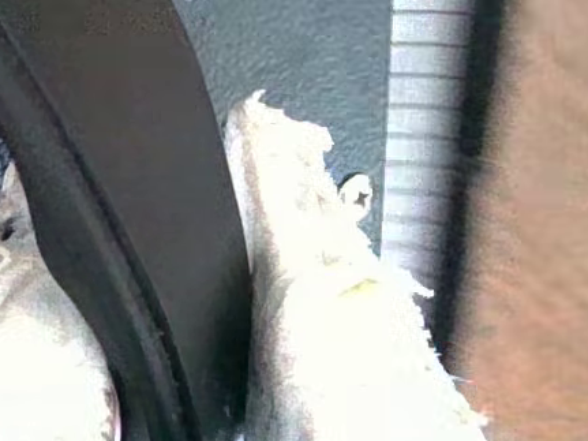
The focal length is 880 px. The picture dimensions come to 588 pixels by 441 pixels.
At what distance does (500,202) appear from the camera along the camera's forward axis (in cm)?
47.6

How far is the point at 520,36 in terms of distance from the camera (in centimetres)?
44.6

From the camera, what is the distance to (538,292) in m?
0.512

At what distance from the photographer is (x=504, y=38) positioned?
44.2 cm

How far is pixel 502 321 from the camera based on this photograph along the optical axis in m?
0.505

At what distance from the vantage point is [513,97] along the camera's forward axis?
0.458 metres

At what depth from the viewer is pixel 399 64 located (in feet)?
1.366
